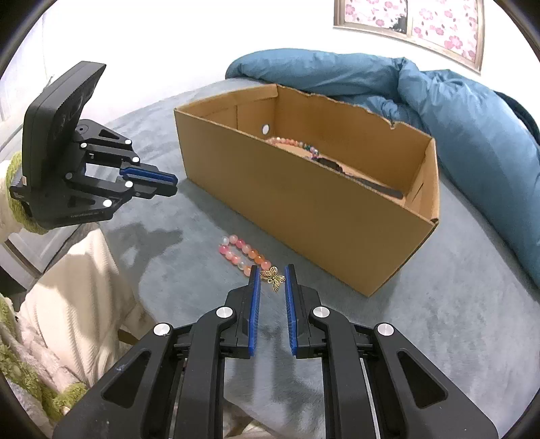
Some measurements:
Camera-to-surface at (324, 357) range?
In this image, the depth of the surface at (324, 357) is roughly 6.2 centimeters.

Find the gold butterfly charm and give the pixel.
(274, 278)

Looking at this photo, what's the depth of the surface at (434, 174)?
Relative to the camera, the surface at (434, 174) sits at a depth of 13.3 centimeters.

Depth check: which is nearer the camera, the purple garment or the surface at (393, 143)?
The camera can't see the purple garment from here.

